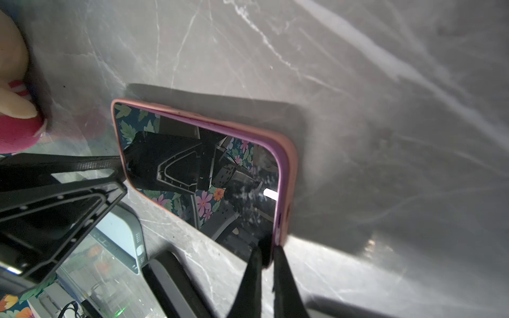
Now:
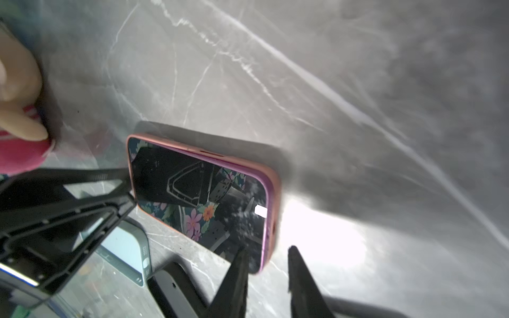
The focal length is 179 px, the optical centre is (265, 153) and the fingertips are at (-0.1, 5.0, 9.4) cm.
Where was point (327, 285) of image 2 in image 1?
[338, 290]
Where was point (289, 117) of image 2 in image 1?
[296, 75]
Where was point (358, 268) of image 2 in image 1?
[382, 273]
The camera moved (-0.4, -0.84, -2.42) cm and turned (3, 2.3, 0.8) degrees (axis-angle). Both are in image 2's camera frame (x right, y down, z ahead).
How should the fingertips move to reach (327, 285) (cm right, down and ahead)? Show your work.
Match in image 1: (338, 290)
Lens distortion: small
With the camera's turn undone = (338, 290) rotated by (-3, -2.3, -0.8) degrees = (335, 302)
Disparity in y = 302 - 285 = 17 px
Pixels from centre = 302 - 153 = 149 px
Depth = (focal length * move down - pixels from centre * move ahead) / disparity = (179 * (-0.84) - 149 * (-2.42)) / 17 = (-150.36 - (-360.58)) / 17 = 210.22 / 17 = 12.4 cm
Right of the camera ≈ 4.3 cm
Down from the camera ≈ 8.7 cm
From the fingertips = (right, down, depth) - fingertips = (4.3, 8.7, 12.4) - (-0.1, 5.0, 9.4) = (4.4, 3.7, 3.0) cm
Would closing now pinch that exact spot? no
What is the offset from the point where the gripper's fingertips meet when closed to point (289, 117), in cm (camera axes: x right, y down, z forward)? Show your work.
Match in image 1: (296, 75)
Lens distortion: small
With the camera's turn undone = (296, 75) rotated by (-3, -2.3, -0.8) degrees = (287, 86)
Disparity in y = 86 - 117 = -31 px
Pixels from centre = 86 - 153 = -67 px
Depth = (focal length * move down - pixels from centre * move ahead) / disparity = (179 * (-0.84) - (-67) * (-2.42)) / (-31) = (-150.36 - 162.14) / (-31) = -312.5 / (-31) = 10.1 cm
Right of the camera = (x - centre x) * depth / focal length = (289 - 265) * 10.1 / 179 = 1.4 cm
Down from the camera = (y - centre y) * depth / focal length = (117 - 153) * 10.1 / 179 = -2.0 cm
From the fingertips = (right, down, depth) - fingertips = (1.4, -2.0, 10.1) - (-0.1, 5.0, 9.4) = (1.5, -7.0, 0.7) cm
Would closing now pinch that exact spot? no
